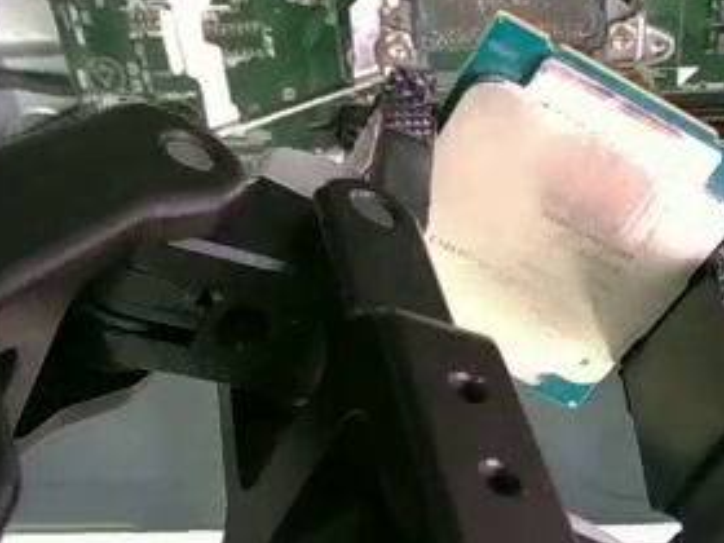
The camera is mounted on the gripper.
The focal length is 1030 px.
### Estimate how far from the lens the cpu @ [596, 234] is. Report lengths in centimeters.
14.3 cm.

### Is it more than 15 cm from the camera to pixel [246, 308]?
No.

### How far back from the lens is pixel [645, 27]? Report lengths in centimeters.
30.8 cm or so.

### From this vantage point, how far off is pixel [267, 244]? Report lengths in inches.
4.2 in or so.

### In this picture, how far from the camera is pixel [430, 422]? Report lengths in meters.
Close to 0.079 m.

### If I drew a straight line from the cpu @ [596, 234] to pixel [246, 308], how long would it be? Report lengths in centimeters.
Somewhere around 5.8 cm.

